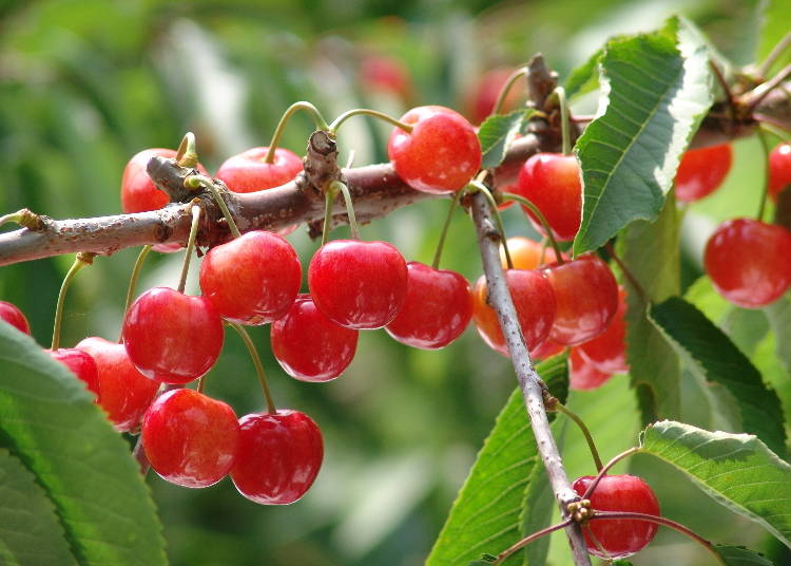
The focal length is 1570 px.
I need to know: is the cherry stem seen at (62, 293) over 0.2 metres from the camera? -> yep
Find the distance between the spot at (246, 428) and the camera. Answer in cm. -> roughly 36.7 centimetres
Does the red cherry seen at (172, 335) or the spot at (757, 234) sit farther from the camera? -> the spot at (757, 234)
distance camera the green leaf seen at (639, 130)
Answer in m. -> roughly 0.365 metres
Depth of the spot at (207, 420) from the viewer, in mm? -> roughly 350 millimetres
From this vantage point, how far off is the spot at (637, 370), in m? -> roughly 0.411 metres
